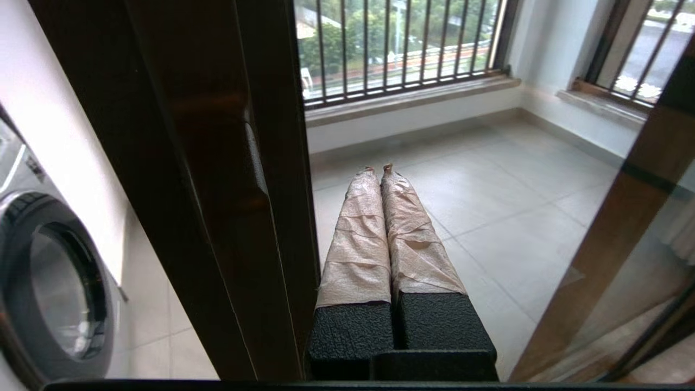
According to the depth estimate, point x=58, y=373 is 70.8 cm from the camera.
